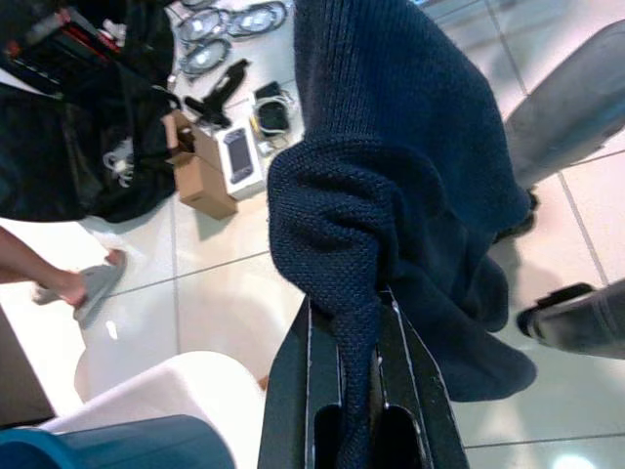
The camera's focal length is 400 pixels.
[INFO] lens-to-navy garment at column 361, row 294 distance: 7.8 cm
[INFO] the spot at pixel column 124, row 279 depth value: 119.5 cm
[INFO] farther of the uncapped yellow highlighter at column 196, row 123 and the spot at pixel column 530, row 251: No uncapped yellow highlighter in view
